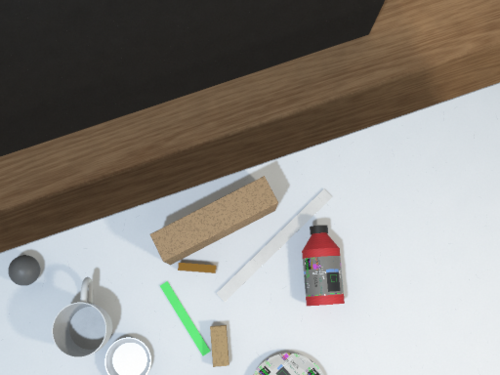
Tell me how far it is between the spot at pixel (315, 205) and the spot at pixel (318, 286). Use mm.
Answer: 148
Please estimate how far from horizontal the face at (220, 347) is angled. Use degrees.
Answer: 0
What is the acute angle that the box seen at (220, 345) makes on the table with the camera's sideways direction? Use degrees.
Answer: 85
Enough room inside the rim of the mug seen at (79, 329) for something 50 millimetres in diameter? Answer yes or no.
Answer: yes
